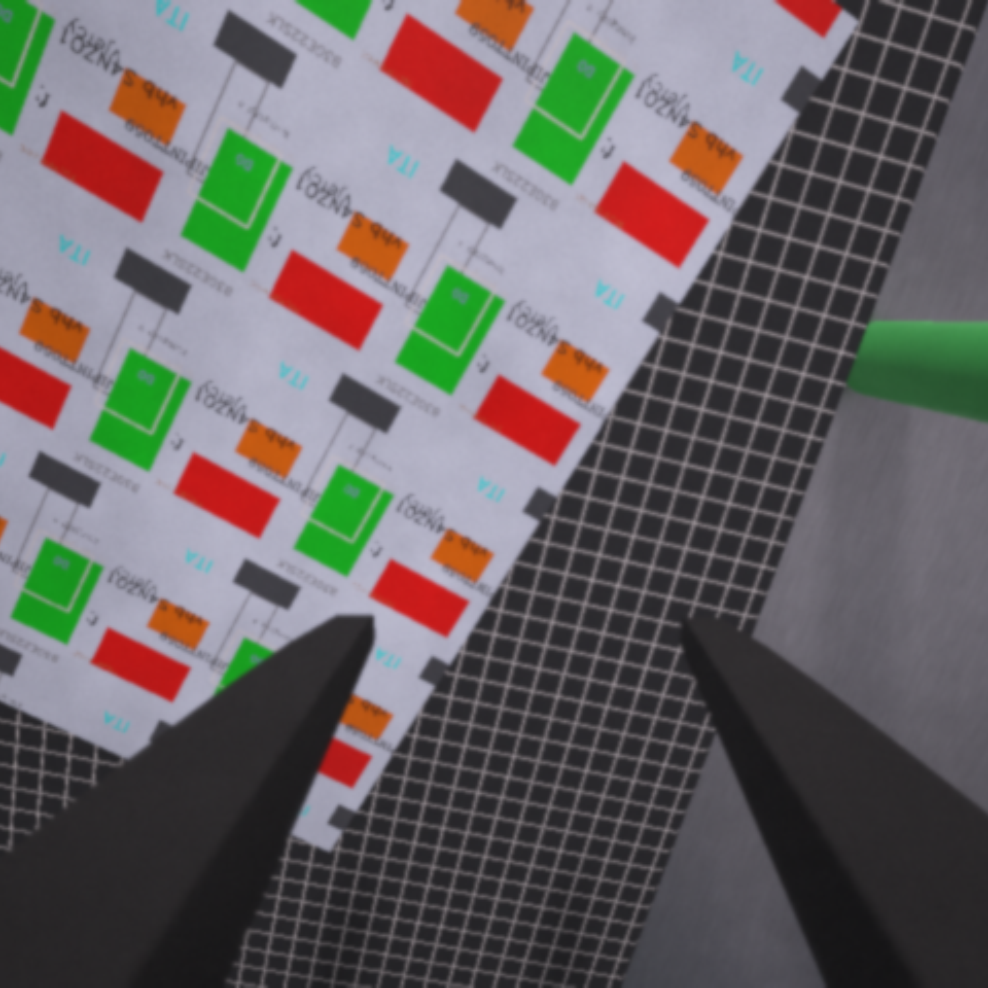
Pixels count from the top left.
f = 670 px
Query: gripper to the sheet of paper at (268, 322) move?? left right up down fwd back
Report lengths in millimeters. Answer in JSON. Count right and up and forward as positive.
Result: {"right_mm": -73, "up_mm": 64, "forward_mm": 62}
Query: Work out how far the gripper fingertips are from the surface at (538, 799). Report lengths in millimeters. Answer in JSON.
Result: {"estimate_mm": 118}
Query: Is the gripper currently to the right of the surface at (151, 422), so that it must move left? Answer in JSON.
Result: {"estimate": true}
Query: Do the fingers need to come up or go down in the wrist cam's view to aim at the surface at (151, 422)? Answer in JSON.
Result: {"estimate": "up"}
Query: If the gripper moves 100 mm in the direction it points, is it still short of the surface at (151, 422), or not? Answer in JSON.
Result: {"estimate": false}
